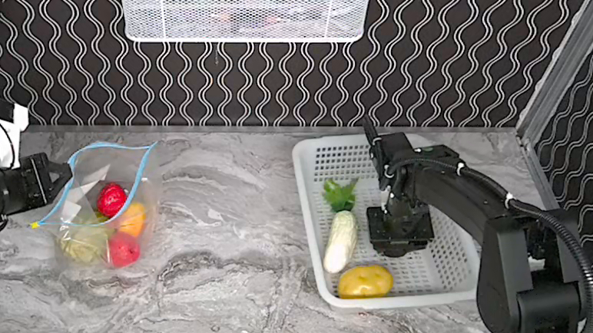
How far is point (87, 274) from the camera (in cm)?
101.0
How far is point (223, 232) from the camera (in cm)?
106.8
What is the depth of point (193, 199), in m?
1.112
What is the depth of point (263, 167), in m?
1.169
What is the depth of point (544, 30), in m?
1.079
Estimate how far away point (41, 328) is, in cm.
94.7
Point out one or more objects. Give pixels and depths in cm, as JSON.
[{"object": "yellow toy potato", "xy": [359, 282], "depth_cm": 93.5}]
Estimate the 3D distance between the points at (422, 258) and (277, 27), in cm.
48.2
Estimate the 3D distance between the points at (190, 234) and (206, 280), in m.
0.104
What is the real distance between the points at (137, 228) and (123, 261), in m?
0.084
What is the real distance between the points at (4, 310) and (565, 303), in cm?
82.2
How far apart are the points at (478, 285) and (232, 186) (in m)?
0.586
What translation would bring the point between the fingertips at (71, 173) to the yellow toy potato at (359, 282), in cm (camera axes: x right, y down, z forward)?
43.7, 17.4, 11.7
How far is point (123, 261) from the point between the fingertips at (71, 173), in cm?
21.0
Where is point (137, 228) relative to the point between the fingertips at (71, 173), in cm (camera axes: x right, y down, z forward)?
6.1, 9.2, 21.1
